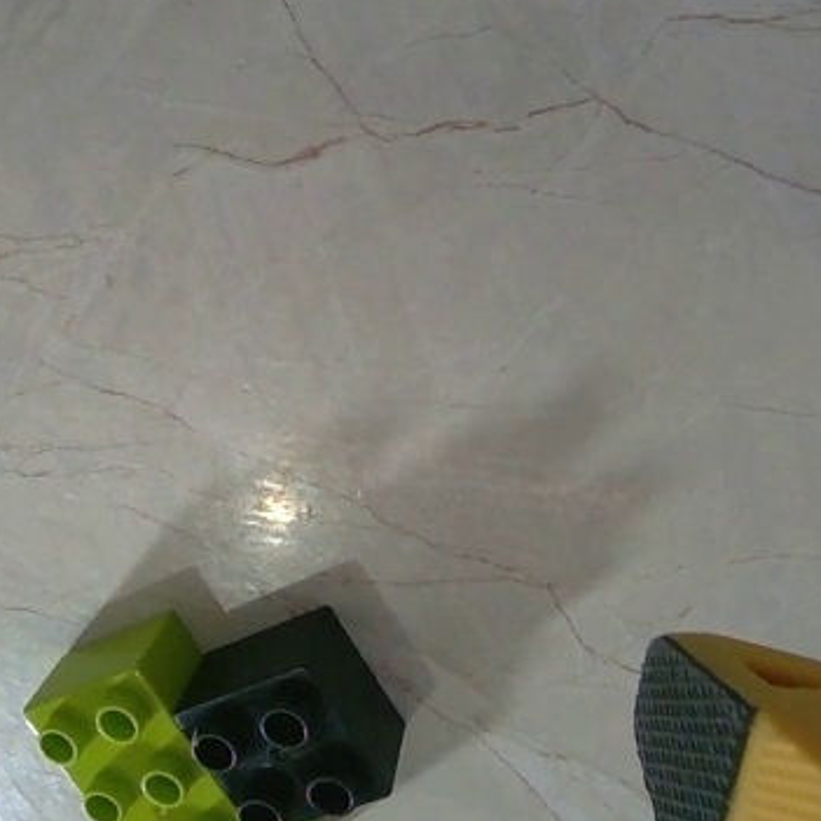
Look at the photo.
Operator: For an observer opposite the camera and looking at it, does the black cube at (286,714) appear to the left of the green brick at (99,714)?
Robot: Yes
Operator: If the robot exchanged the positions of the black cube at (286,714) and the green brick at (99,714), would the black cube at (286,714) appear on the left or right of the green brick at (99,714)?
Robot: Left
